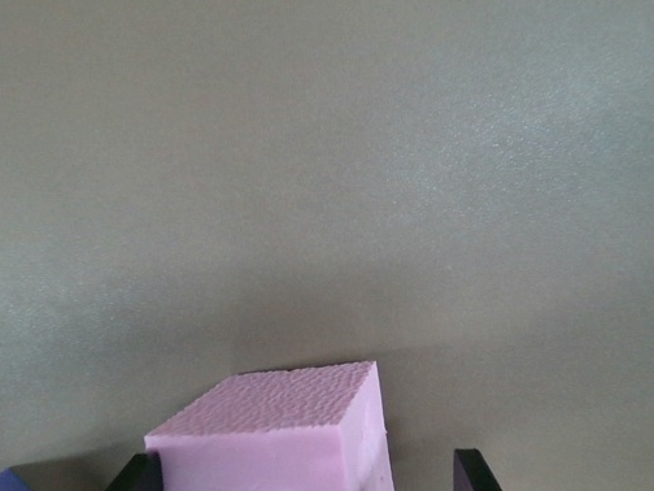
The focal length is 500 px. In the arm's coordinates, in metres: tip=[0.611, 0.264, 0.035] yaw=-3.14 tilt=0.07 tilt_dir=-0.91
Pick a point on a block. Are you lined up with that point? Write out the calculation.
Block: pixel (279, 483)
Spot straight below the gripper: (308, 460)
Offset right in the image ≈ -0.006 m
Offset up in the image ≈ 0.002 m
Image right, in the arm's axes = (cos(yaw), sin(yaw)) = (cos(-3.14), sin(-3.14)) = (-1.000, -0.002)
Image up, in the arm's axes = (-sin(yaw), cos(yaw)) = (0.002, -1.000)
Move = offset right * image right + offset up * image up = -0.006 * (-1.000, -0.002) + 0.002 * (0.002, -1.000) = (0.006, -0.002) m
Goal = tip + move = (0.611, 0.264) + (0.006, -0.002) = (0.617, 0.262) m
Distance to move = sqrt(0.006^2 + (-0.002)^2) = 0.006 m
Lined up (within 0.02 m)? 0.006 < 0.02, so yes
